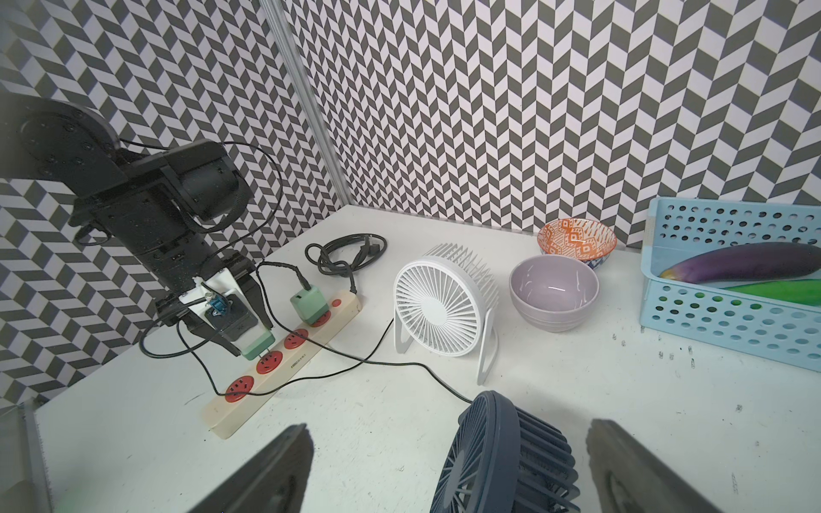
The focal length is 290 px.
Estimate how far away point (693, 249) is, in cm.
44.7
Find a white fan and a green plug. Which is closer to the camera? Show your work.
White fan: at (446, 294), depth ≈ 32.3 cm
Green plug: at (309, 302), depth ≈ 44.5 cm
Compare the depths: 32.3 < 44.5
Closer: white fan
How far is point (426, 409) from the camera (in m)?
0.35
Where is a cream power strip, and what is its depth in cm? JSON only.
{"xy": [229, 410], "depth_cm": 36.5}
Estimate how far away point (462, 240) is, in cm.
61.3
